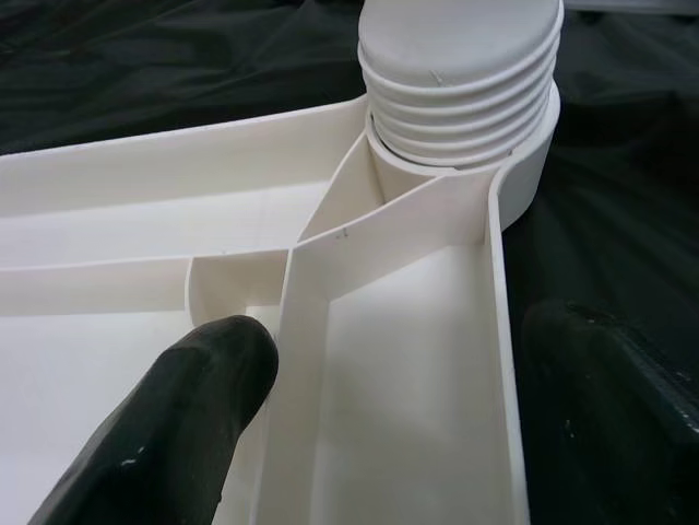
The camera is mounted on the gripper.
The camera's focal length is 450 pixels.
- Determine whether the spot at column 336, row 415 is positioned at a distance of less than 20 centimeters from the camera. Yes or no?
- Yes.
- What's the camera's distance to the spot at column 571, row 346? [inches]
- 3.1 inches.
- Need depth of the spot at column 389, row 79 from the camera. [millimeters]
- 110 millimeters.
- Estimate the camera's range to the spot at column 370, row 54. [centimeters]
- 11.1 centimeters.
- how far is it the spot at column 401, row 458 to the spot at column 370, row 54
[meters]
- 0.109 meters.
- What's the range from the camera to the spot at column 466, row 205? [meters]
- 0.135 meters.
